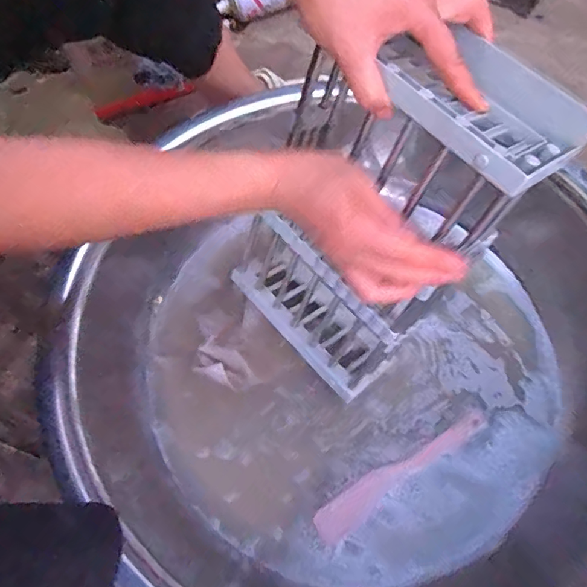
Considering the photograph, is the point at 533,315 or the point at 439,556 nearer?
the point at 439,556

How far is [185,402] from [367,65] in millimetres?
410

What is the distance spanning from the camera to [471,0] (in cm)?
33.8

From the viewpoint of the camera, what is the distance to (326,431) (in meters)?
0.548

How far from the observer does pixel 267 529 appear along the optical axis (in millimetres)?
507

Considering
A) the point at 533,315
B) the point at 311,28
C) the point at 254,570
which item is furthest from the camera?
the point at 533,315

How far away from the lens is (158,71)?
0.727 m

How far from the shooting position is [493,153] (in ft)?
0.967

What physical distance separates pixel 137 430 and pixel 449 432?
350 mm

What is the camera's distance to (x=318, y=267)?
47.6 centimetres

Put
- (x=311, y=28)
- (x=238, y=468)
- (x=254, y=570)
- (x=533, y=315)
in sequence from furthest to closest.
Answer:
(x=533, y=315), (x=238, y=468), (x=254, y=570), (x=311, y=28)

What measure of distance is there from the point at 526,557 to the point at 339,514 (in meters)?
0.245

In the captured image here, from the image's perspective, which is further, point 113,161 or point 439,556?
point 439,556

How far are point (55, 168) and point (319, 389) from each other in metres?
0.371

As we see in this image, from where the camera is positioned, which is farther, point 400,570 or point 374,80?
point 400,570

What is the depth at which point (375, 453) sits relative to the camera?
0.535 m

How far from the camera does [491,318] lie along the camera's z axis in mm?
599

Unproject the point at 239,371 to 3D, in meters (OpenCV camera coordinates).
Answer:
(-0.066, 0.095, 0.582)

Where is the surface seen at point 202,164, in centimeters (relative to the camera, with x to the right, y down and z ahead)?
(-6.7, -9.4, 35.1)

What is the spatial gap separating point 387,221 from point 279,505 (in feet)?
1.119

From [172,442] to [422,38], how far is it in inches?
18.11

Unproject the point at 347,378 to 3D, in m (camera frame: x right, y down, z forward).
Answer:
(0.061, 0.096, 0.541)

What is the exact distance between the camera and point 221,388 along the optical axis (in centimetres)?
57.5
